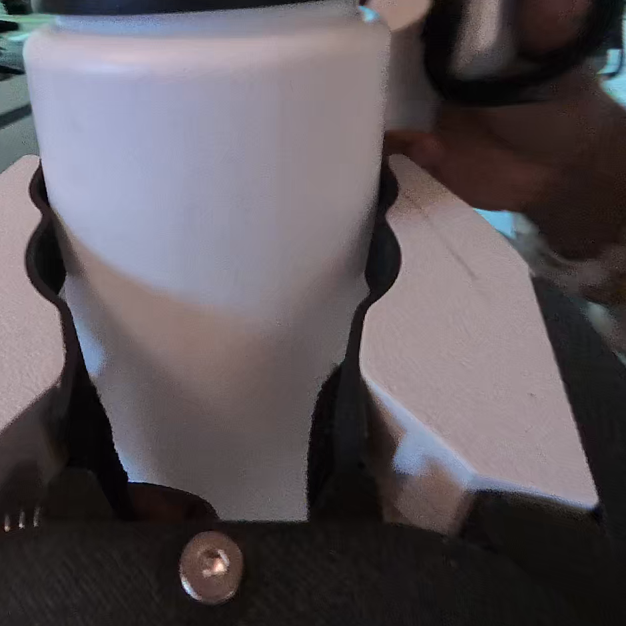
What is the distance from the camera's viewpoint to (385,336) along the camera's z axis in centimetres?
8.3

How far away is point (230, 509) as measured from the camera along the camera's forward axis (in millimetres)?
129

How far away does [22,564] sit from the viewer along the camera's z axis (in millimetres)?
52

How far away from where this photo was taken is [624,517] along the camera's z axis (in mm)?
70

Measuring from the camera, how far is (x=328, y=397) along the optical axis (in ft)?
0.399

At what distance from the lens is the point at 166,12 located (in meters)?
0.066

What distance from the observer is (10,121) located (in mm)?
595

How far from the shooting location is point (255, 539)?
5.7 cm

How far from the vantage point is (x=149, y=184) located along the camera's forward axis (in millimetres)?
79
